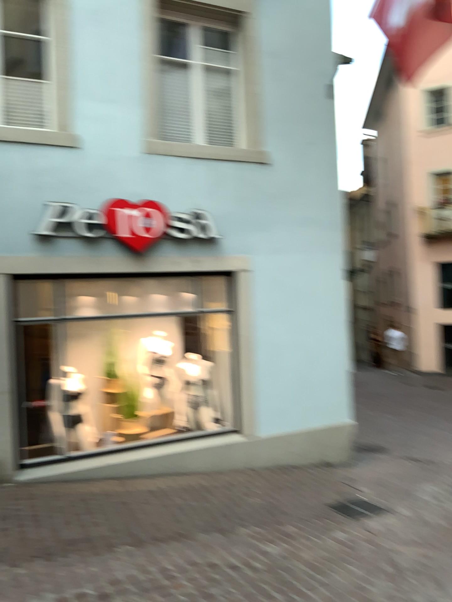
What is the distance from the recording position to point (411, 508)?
15.3 feet

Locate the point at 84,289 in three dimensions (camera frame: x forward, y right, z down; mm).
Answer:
(4910, -1371, -51)

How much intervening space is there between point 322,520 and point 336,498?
0.63 metres

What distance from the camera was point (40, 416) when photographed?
185 inches

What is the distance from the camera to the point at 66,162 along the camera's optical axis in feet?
15.7

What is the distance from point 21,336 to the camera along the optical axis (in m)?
4.57

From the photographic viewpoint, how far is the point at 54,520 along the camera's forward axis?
3748mm

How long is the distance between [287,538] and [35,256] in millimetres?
3217

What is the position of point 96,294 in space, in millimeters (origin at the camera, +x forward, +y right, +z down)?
(4961, -1269, -5)

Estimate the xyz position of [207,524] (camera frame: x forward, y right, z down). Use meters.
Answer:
(3.93, -0.14, 1.80)

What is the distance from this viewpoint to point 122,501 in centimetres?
424

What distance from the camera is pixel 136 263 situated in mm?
4902

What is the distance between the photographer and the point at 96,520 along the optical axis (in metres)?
3.82

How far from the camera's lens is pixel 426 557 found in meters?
3.63
